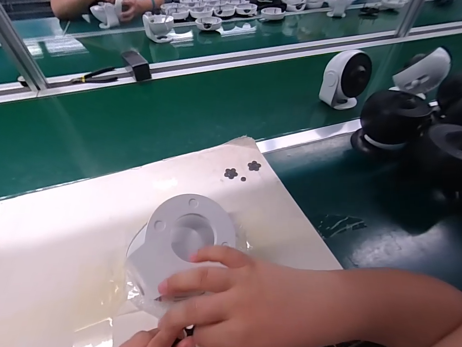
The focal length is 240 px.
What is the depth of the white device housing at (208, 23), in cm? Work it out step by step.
Endpoints: (195, 22), (221, 22)
True span ≈ 12.2 cm
Span in pixels = 221 - 195 = 26 px
Distance = focal length * true span / span in pixels = 240 * 12.2 / 26 = 112.6 cm
